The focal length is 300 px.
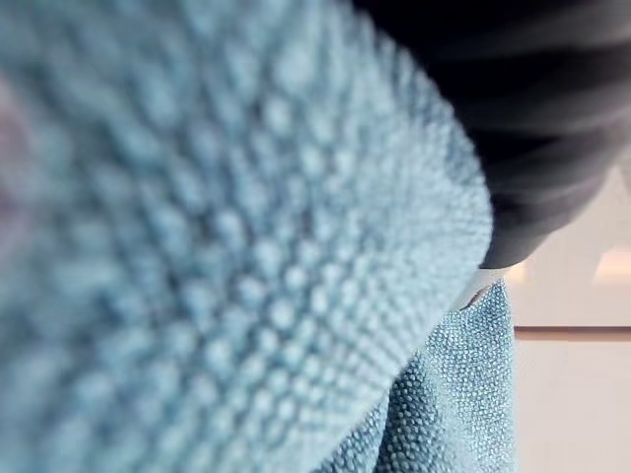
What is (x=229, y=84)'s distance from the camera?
0.131 feet

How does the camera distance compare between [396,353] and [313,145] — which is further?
[396,353]

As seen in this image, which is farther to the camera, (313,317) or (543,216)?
(543,216)

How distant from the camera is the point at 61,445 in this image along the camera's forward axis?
35 mm

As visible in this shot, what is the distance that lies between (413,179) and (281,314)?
34mm

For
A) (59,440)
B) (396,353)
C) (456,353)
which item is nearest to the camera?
(59,440)

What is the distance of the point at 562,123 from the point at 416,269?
0.04 meters

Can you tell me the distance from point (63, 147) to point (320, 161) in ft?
0.11

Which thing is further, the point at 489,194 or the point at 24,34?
the point at 489,194

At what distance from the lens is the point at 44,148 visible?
39 millimetres

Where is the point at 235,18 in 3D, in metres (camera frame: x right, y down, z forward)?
(-0.012, -0.030, 0.040)

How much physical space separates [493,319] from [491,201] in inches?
2.73

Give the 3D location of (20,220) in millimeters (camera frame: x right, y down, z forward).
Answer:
(-39, -3, 38)

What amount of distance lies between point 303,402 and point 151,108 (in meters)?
0.05

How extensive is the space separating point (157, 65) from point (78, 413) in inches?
1.78

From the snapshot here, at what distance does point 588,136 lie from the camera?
52 millimetres

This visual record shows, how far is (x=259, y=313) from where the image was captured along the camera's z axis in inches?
1.72

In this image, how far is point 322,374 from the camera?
2.03 inches

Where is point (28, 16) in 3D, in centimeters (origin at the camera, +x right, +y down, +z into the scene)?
(-3.8, -3.0, 3.7)

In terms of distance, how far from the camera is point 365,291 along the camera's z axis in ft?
0.17

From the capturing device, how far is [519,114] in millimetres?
51

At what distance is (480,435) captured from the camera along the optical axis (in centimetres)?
10.3

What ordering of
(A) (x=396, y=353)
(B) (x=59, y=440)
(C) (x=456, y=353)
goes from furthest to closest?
(C) (x=456, y=353) > (A) (x=396, y=353) > (B) (x=59, y=440)
